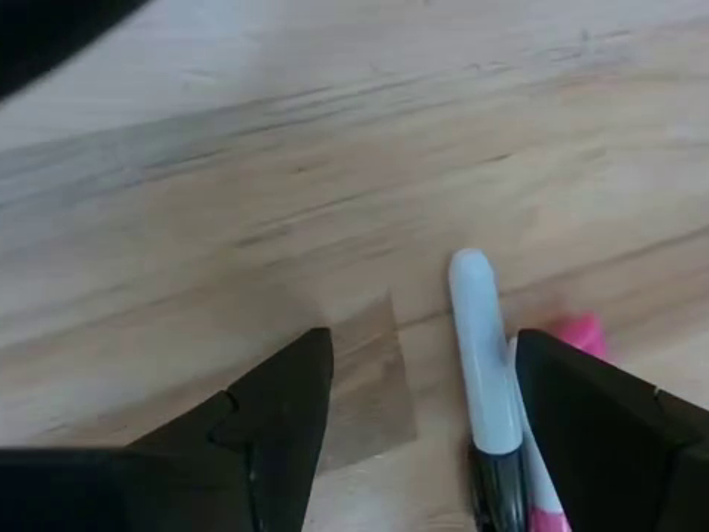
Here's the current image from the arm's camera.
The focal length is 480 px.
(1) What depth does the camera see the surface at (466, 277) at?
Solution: Depth: 10.2 centimeters.
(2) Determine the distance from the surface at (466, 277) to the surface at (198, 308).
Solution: It comes to 5.5 centimeters.
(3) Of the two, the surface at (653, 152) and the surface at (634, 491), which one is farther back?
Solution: The surface at (653, 152) is farther.
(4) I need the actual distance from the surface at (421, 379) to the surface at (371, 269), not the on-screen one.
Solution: They're about 3.0 centimeters apart.
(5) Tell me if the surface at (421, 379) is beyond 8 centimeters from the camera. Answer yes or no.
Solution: yes
